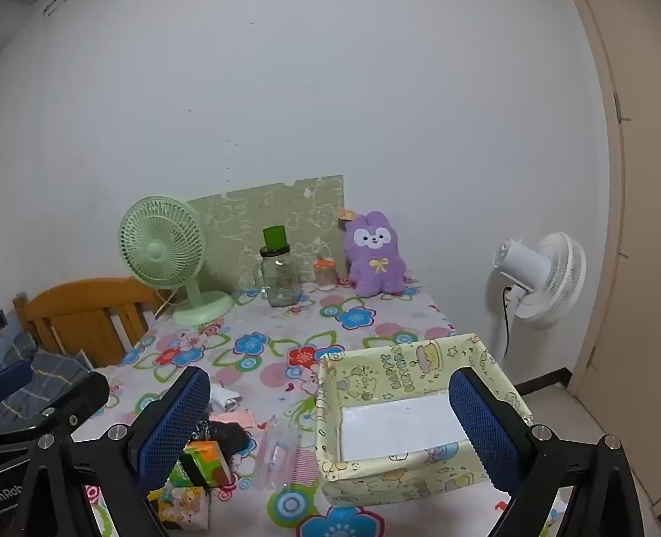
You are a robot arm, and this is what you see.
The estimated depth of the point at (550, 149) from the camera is 0.72 m.
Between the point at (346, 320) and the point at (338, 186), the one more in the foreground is the point at (346, 320).
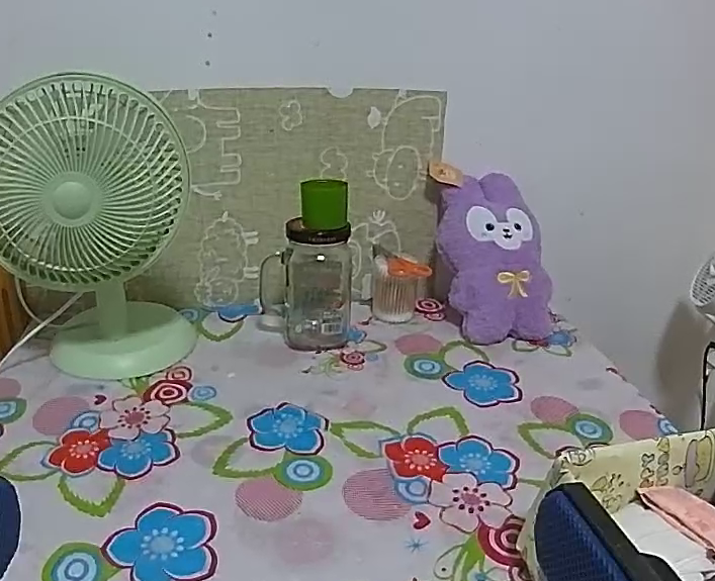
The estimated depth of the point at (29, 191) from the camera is 0.49 m.
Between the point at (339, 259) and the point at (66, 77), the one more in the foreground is the point at (66, 77).
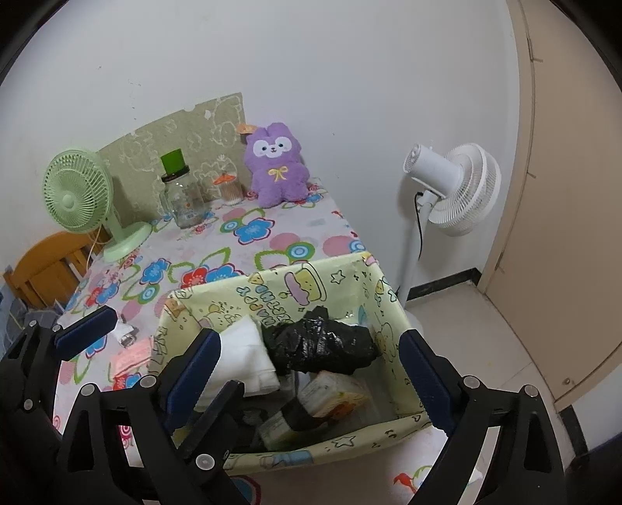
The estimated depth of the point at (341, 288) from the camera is 0.22 m.
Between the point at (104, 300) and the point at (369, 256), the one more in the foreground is the point at (369, 256).
